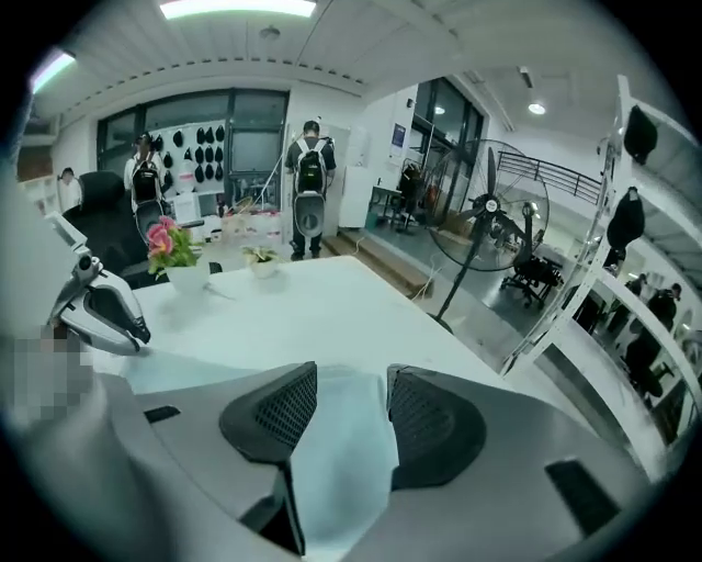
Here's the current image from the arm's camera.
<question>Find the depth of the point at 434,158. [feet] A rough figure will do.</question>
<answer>12 feet</answer>
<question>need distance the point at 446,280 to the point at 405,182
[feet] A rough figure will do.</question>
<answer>9 feet</answer>
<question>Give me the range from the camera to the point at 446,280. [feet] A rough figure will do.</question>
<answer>5 feet</answer>
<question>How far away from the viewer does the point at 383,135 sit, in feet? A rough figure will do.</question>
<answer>8 feet</answer>
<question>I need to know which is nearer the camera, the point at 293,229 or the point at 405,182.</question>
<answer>the point at 293,229</answer>
